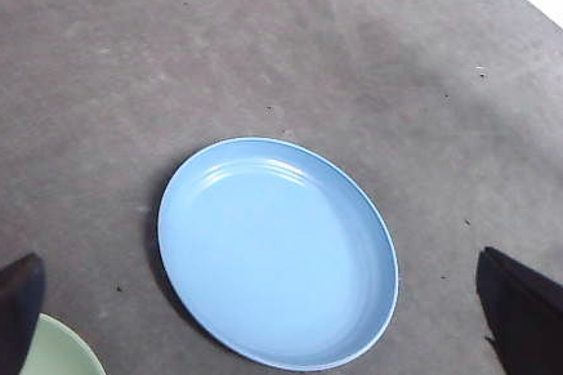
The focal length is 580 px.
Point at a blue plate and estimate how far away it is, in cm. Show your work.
Pixel: (277, 249)
Edge pixels: (186, 161), (370, 345)
Size in pixels = √((370 − 186)² + (345 − 161)²) = 260 px
True size ≈ 19.9 cm
Distance = focal length × true size ÷ size in pixels = 580 × 19.9 ÷ 260 = 44.4 cm
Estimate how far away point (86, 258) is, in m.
0.418
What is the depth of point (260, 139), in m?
0.521
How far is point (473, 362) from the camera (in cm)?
48.0
